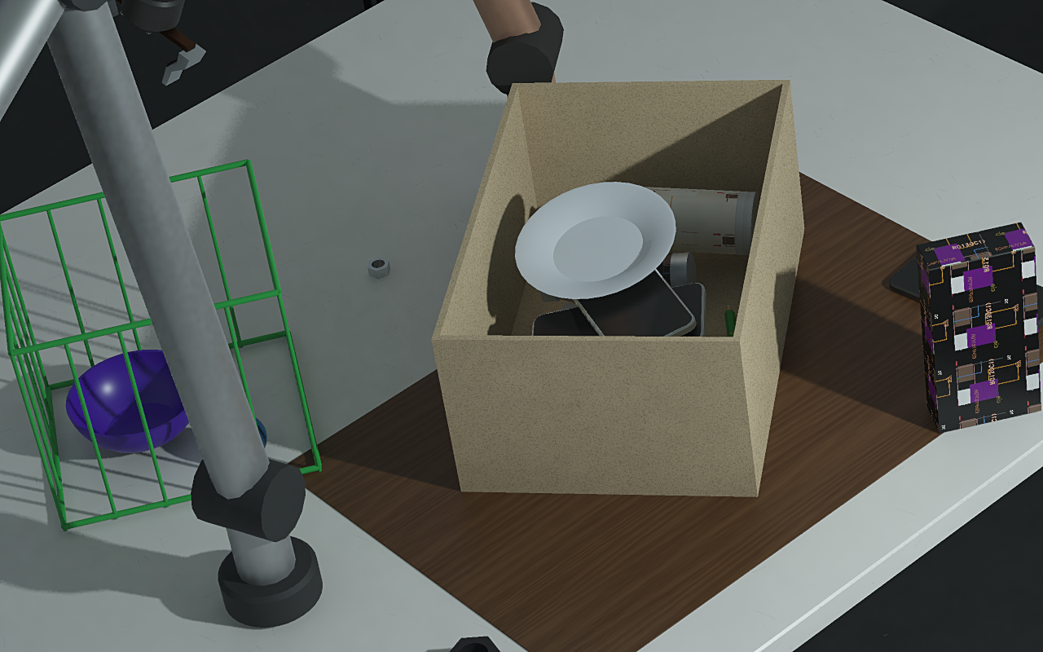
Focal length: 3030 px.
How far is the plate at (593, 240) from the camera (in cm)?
269.5
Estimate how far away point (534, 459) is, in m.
2.598
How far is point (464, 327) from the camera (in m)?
2.622
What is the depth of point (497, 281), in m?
2.741
